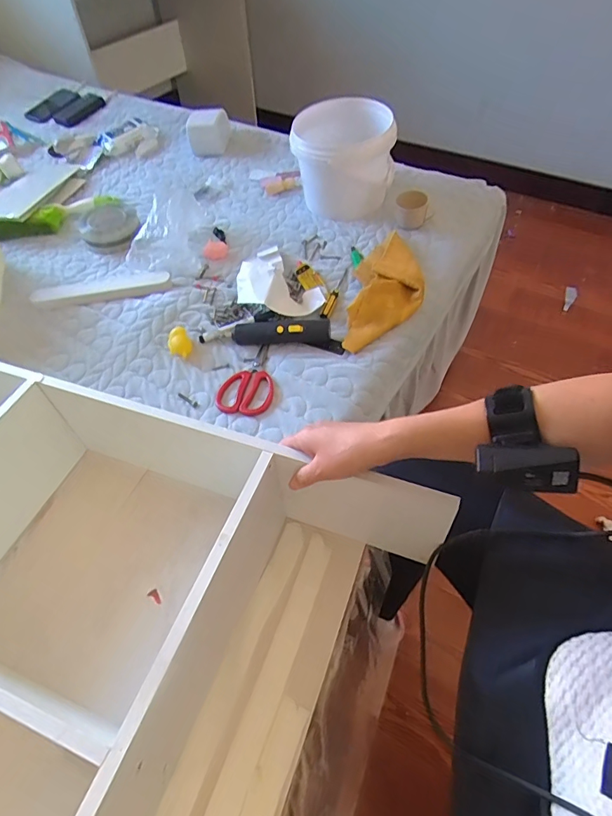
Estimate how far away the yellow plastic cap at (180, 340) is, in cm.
76.2
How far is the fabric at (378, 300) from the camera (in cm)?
79.2
